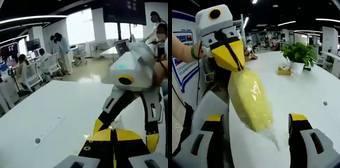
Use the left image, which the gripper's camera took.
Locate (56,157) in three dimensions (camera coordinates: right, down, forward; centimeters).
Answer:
(-14.7, 32.7, 39.8)

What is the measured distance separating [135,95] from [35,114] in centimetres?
74.4

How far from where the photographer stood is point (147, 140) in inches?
5.36

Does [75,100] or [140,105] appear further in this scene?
[75,100]

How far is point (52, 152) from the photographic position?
427 millimetres

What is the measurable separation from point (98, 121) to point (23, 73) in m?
2.53

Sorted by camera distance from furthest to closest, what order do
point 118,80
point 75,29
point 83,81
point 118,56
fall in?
point 75,29
point 83,81
point 118,56
point 118,80

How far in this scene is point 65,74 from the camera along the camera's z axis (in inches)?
158.44

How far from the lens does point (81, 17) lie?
4924 mm

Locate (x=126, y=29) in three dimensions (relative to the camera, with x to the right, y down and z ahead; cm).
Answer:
(180.7, -247.2, 410.3)

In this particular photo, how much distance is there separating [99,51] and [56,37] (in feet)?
7.63

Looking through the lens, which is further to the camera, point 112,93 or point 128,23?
point 128,23

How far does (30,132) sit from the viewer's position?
0.56m

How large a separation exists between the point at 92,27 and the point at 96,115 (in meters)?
5.24

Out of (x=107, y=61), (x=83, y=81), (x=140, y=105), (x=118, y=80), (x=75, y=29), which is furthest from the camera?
(x=75, y=29)

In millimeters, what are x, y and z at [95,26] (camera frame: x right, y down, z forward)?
(455, -2863, 4772)

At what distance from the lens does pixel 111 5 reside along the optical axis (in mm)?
628

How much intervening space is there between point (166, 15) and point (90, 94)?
15.079 ft

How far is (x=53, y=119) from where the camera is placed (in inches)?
25.63

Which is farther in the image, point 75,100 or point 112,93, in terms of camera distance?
point 75,100

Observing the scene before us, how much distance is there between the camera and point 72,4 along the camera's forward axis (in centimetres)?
383.3

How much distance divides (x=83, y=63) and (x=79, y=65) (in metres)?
0.26

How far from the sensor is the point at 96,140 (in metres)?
0.09
